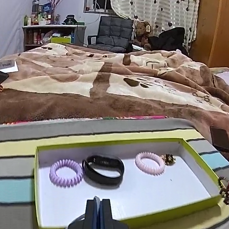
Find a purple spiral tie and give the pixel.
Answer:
(66, 173)

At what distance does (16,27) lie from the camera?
2.062m

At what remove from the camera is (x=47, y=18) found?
94.09 inches

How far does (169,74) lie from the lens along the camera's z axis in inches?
45.60

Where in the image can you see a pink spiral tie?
(149, 163)

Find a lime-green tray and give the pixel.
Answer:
(131,222)

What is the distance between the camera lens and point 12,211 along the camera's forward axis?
8.14 inches

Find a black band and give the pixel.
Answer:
(103,171)

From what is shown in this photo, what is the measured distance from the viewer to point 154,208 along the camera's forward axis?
0.827 feet

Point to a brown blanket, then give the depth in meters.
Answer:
(100, 94), 0.778 meters

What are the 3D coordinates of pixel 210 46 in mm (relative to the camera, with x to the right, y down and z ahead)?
(1005, -759, 1819)

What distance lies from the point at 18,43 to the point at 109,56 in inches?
60.33

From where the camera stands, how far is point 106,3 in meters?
2.459

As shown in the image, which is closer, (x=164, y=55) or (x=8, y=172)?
(x=8, y=172)

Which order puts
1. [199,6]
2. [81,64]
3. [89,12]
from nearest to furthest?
[81,64]
[199,6]
[89,12]

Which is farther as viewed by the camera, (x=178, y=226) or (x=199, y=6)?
(x=199, y=6)

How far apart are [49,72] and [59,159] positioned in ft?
2.458

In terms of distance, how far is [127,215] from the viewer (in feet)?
0.770

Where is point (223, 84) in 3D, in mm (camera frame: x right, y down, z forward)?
(795, -250, 1279)

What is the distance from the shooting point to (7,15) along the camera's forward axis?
71.98 inches

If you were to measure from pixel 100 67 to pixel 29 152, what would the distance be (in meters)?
0.816

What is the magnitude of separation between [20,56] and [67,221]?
109.2cm
